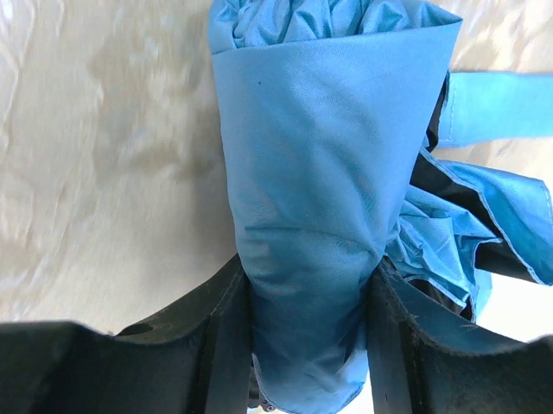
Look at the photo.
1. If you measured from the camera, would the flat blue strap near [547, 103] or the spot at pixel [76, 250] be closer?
the spot at pixel [76, 250]
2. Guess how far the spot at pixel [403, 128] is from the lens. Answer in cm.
approximately 8.9 cm
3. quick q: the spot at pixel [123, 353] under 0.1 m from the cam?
yes
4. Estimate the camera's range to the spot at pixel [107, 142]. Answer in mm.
approximately 122 mm
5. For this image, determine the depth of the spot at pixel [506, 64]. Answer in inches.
approximately 6.0 in
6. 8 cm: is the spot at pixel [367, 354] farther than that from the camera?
yes
